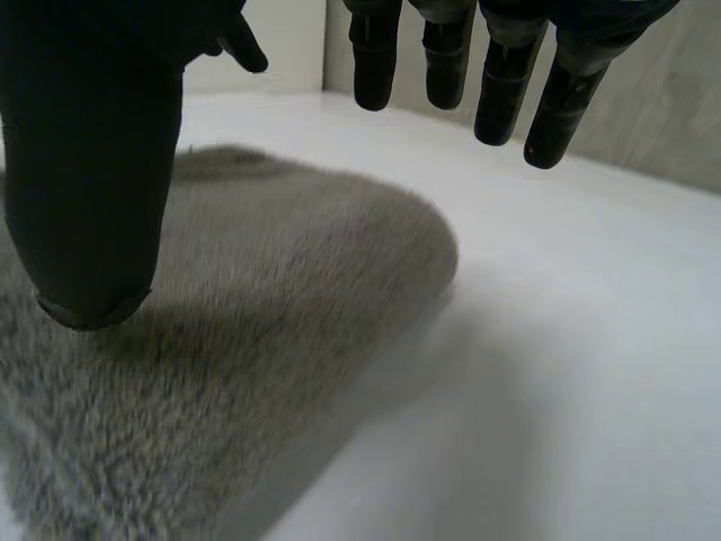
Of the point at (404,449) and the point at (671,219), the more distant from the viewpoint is the point at (671,219).
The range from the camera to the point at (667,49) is 0.509 metres.
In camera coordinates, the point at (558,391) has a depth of 0.198 metres.
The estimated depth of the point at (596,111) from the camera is 0.579 metres.
